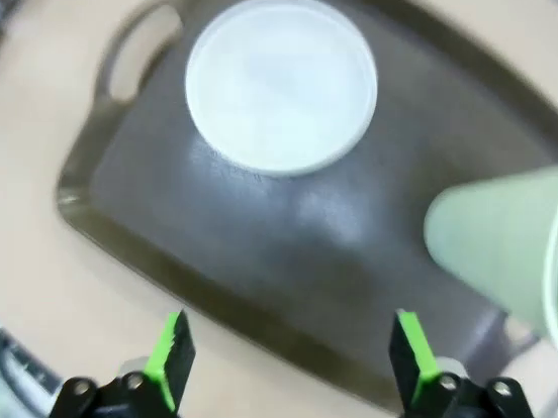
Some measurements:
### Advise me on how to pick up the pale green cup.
Grip it gently around its sides so it isn't squeezed out of shape or knocked over.

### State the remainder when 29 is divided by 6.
The remainder is 5, because 6 times 4 is 24 and 29 minus 24 is 5.

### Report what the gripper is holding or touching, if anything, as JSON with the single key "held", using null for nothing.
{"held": null}

### Is the spot at (23, 180) in excess of 0.6 m from the lens?
No

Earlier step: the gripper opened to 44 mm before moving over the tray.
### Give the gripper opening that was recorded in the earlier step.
The gripper opened to 44 mm.

### Guess how far the spot at (302, 131) is from the lens. (in m)
0.254 m

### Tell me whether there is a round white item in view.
Yes, there is.

